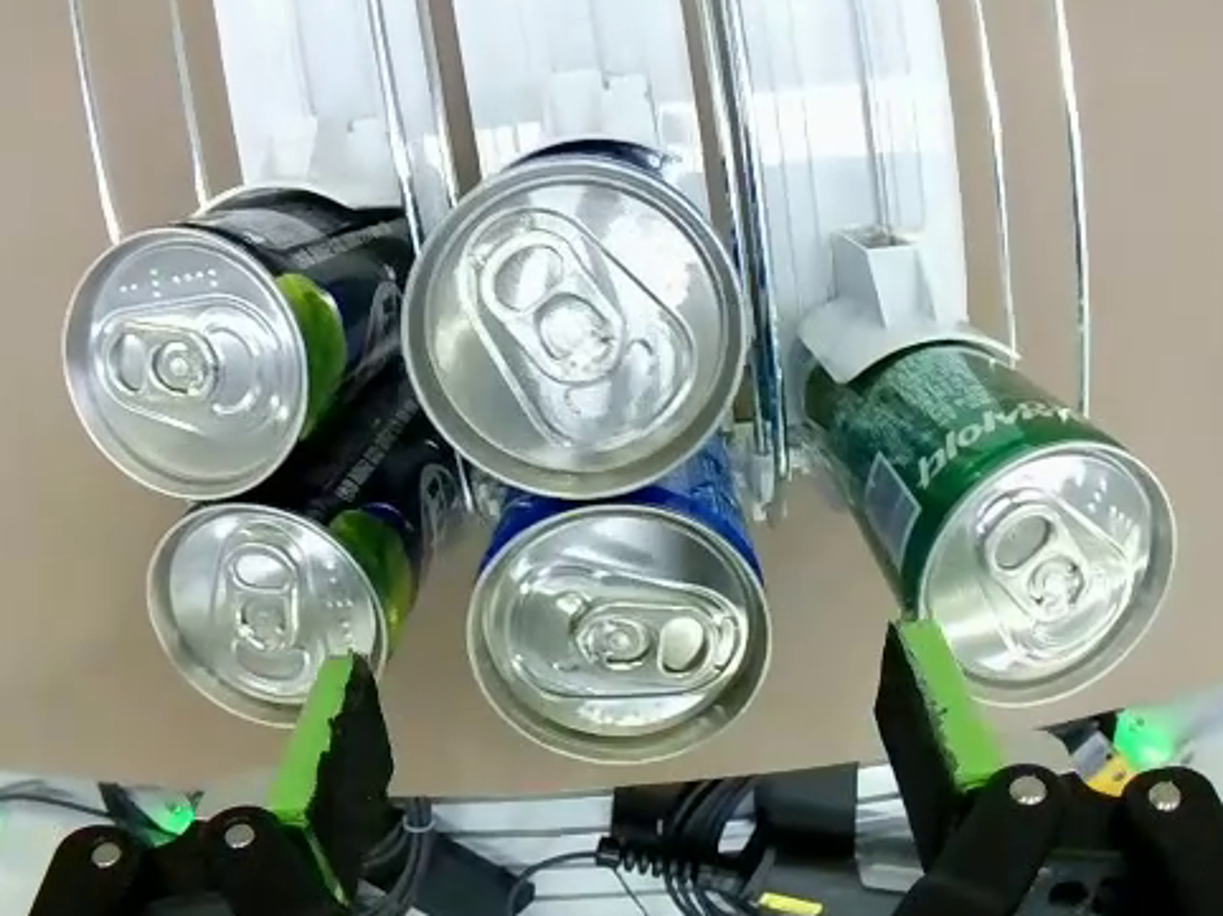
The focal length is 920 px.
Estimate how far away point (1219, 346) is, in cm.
26.3
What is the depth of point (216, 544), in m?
0.17
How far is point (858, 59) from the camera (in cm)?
24.4
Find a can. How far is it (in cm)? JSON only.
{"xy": [574, 326], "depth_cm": 13.5}
